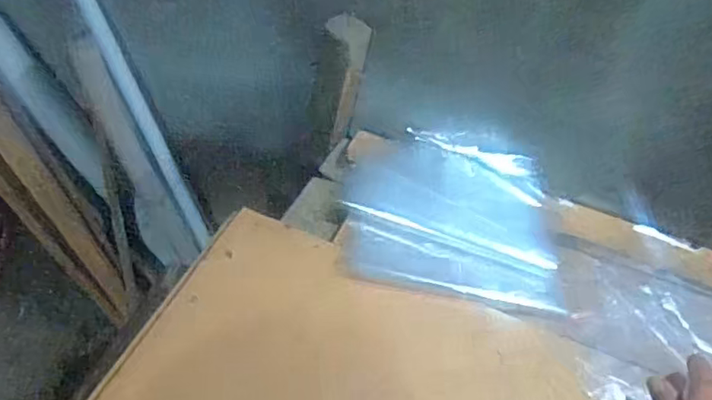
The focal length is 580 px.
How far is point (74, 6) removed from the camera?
2.859 ft

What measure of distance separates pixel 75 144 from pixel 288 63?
63.5 cm

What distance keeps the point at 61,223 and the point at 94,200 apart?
0.266 ft

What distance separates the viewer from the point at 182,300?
1.991 ft

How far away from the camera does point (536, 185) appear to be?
73.0 centimetres

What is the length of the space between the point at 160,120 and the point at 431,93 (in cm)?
52.1

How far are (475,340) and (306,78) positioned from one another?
0.396 meters

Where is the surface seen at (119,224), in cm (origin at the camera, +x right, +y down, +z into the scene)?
(-52.6, 5.5, 128.5)

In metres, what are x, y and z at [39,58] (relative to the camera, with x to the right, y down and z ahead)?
(-0.604, -0.271, 1.102)

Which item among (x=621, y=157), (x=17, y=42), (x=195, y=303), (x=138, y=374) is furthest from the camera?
(x=17, y=42)

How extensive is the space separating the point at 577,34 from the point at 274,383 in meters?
0.461

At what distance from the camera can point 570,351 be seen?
1.934 ft

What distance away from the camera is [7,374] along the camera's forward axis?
1603 millimetres

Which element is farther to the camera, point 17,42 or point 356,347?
point 17,42

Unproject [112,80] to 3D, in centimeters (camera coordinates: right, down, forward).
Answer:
(-40.5, -19.8, 95.7)

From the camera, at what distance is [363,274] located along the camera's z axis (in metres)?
0.635

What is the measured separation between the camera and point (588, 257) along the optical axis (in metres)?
0.677

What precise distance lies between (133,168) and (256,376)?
0.670 metres

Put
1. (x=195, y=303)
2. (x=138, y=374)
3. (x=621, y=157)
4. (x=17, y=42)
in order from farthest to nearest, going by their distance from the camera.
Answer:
1. (x=17, y=42)
2. (x=621, y=157)
3. (x=195, y=303)
4. (x=138, y=374)

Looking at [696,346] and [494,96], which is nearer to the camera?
[696,346]

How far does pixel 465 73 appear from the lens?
0.684 m

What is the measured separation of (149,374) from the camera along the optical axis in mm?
548
